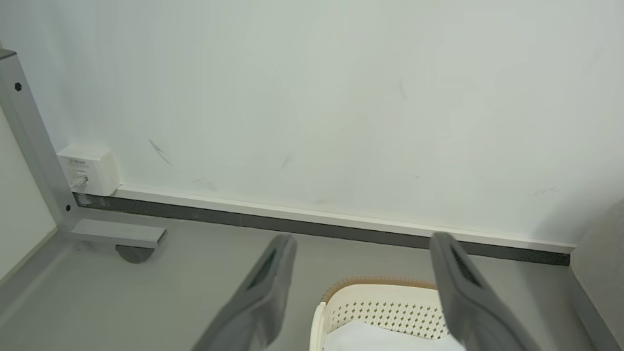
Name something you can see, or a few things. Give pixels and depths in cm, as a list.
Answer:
- grey metal leg (22,128): 55.1 cm
- white wall box (88,170): 72.9 cm

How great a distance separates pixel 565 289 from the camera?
68.8 centimetres

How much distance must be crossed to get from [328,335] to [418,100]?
44.6 cm

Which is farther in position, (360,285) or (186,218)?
(186,218)

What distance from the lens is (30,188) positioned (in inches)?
23.35

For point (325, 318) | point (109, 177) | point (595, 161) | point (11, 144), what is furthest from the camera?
point (109, 177)

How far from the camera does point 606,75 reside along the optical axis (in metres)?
0.543

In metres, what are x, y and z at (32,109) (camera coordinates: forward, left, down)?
(0.566, 0.428, -0.100)

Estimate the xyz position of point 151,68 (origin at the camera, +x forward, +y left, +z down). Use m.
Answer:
(0.657, 0.286, -0.189)

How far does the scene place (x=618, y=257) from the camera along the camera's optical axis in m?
0.496

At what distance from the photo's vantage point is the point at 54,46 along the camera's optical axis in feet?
2.160

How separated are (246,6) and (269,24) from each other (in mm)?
43

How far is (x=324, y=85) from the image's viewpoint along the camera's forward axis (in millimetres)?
629

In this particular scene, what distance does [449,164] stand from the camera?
671 millimetres

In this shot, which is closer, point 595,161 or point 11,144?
point 11,144

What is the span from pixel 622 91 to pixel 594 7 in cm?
17.1

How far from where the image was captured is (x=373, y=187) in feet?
2.368

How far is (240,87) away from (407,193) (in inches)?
15.70
